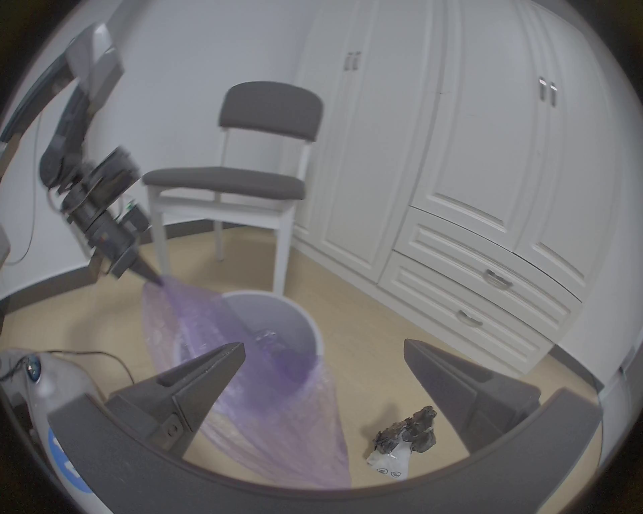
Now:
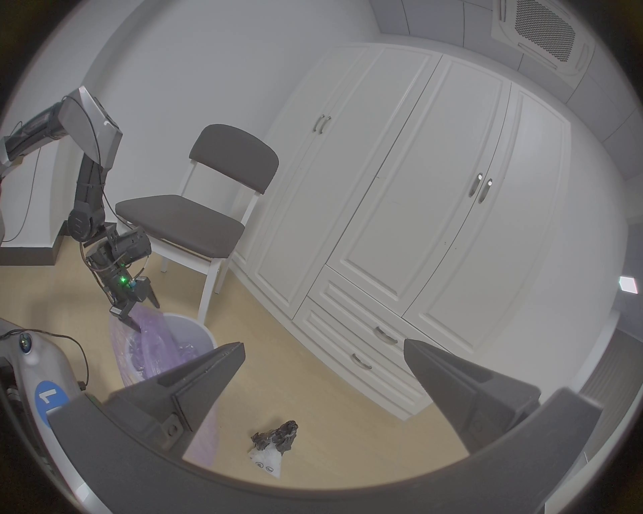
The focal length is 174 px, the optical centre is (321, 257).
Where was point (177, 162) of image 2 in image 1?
[207, 148]
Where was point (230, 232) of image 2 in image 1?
[293, 181]
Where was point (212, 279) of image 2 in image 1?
[286, 234]
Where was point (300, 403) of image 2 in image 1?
[411, 380]
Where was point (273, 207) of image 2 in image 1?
[327, 161]
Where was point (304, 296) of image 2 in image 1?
[389, 251]
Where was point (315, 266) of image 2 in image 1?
[397, 211]
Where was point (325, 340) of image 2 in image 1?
[422, 299]
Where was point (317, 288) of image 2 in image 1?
[405, 237]
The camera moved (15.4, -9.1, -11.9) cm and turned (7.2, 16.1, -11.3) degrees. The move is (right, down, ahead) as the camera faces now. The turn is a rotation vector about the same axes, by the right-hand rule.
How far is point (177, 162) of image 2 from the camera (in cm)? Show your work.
In image 1: (207, 148)
Lens distortion: too large to triangulate
Depth: about 78.6 cm
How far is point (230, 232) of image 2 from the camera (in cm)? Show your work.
In image 1: (293, 181)
Lens distortion: too large to triangulate
Depth: about 56.6 cm
